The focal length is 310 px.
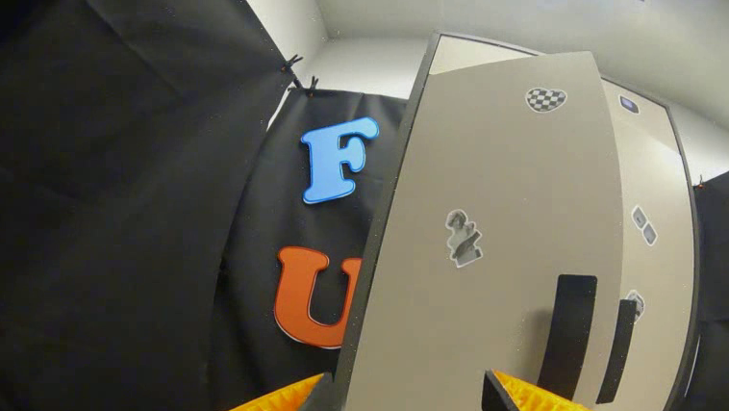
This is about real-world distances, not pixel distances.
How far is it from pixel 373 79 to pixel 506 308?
205.6cm

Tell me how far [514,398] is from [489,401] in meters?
0.022

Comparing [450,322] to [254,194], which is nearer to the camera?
[450,322]

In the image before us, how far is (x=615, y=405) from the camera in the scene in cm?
20.4

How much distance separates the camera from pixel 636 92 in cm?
39.9

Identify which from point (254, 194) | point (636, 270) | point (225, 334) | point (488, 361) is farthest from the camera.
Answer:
point (254, 194)

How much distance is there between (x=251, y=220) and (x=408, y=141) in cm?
72.2

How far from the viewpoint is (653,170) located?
12.78 inches

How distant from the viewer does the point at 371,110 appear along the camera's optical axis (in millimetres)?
1169

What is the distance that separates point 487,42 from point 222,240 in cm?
89.4

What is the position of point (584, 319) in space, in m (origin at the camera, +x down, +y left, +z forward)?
(0.105, -0.183, 0.192)

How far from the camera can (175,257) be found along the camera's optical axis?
26.62 inches

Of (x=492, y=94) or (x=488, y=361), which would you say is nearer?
(x=488, y=361)

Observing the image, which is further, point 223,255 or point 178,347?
point 223,255

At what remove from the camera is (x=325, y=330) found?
0.839 metres

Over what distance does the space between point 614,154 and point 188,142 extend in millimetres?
880

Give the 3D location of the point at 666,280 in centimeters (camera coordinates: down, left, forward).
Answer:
(10.3, -41.3, 25.8)

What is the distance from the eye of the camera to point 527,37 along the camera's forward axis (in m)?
1.592

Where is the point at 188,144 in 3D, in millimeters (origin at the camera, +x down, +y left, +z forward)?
(-195, 476, 714)

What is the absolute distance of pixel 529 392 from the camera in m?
0.093

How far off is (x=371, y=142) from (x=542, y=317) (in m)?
0.948

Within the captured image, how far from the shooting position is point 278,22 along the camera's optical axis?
63.12 inches

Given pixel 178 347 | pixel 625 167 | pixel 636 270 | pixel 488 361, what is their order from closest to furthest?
pixel 488 361 → pixel 636 270 → pixel 625 167 → pixel 178 347
